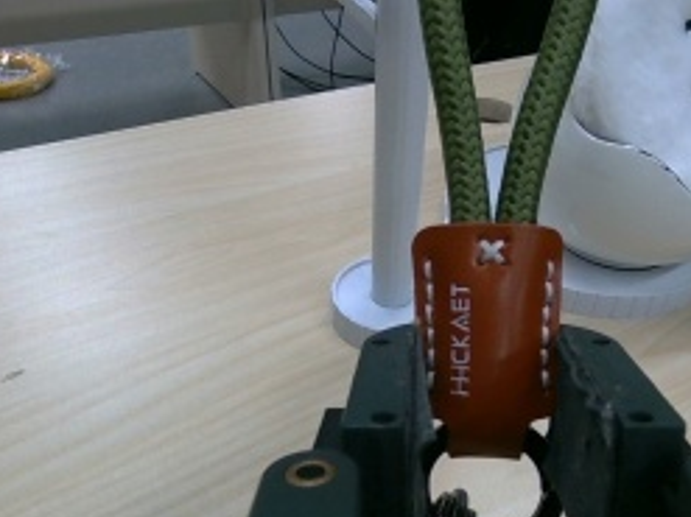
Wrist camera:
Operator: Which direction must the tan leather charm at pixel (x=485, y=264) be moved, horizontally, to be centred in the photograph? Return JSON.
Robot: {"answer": "left"}
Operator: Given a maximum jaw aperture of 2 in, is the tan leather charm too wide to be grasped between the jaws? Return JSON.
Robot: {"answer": false}
